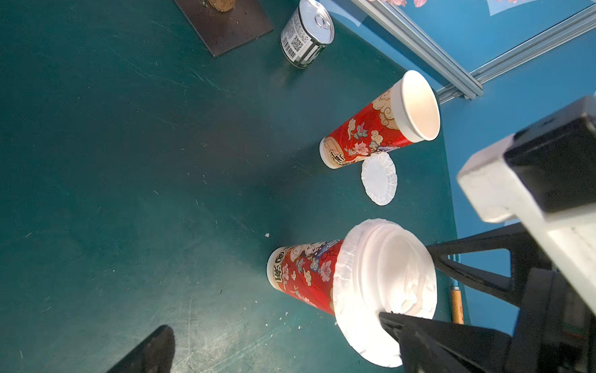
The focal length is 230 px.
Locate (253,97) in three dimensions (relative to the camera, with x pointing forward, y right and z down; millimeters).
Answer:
(362, -73, -131)

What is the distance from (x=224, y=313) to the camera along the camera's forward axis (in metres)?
0.276

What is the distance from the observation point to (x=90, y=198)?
0.224 m

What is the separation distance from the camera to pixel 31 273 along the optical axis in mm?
190

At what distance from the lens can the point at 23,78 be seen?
21.4 centimetres

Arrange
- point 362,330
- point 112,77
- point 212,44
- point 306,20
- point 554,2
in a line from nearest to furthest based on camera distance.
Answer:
1. point 362,330
2. point 112,77
3. point 212,44
4. point 306,20
5. point 554,2

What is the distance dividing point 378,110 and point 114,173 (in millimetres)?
329

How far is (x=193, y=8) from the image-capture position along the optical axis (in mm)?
330

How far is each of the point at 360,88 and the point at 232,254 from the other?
0.439 meters

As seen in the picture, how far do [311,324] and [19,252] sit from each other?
0.349 meters

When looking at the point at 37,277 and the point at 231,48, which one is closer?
the point at 37,277

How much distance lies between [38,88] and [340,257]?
1.087 ft

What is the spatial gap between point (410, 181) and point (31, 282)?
664mm

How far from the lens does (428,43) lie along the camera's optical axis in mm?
582

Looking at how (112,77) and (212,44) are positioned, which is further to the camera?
(212,44)

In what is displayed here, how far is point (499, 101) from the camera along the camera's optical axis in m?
0.693

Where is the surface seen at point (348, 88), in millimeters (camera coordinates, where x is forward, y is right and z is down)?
(505, 108, -196)

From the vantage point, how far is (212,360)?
0.847ft

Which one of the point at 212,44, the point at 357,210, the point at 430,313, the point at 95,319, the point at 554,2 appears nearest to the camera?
the point at 430,313

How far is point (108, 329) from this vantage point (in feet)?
0.693

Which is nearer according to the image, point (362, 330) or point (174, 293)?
point (362, 330)

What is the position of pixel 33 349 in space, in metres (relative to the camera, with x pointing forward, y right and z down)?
(0.181, -0.236, 0.135)
